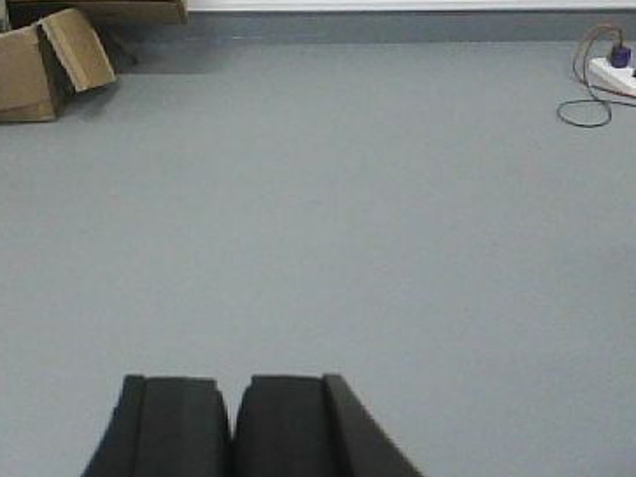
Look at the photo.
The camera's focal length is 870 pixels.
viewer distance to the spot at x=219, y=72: 2.53 meters
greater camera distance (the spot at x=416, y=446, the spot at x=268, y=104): the spot at x=268, y=104
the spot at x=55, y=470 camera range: 1.27 meters
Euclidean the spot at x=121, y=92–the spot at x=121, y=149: 0.36 meters
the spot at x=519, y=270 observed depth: 1.74 meters
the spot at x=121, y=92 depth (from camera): 2.41 meters
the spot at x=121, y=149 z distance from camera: 2.11 meters
